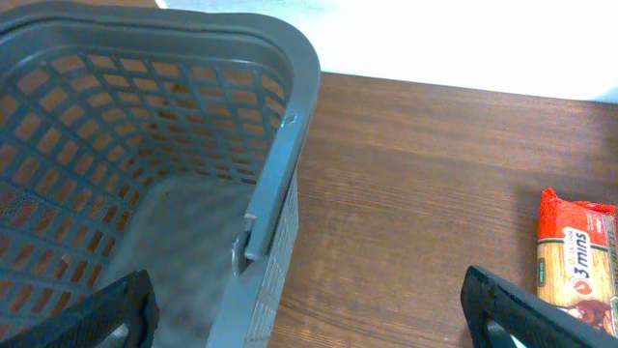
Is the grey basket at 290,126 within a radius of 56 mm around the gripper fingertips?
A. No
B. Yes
A. No
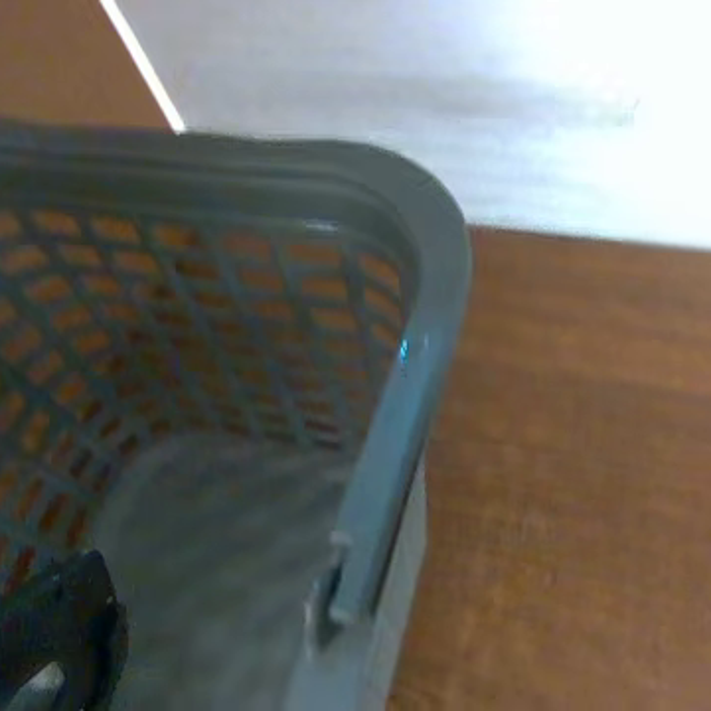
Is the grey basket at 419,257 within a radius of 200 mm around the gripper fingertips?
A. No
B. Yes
B. Yes
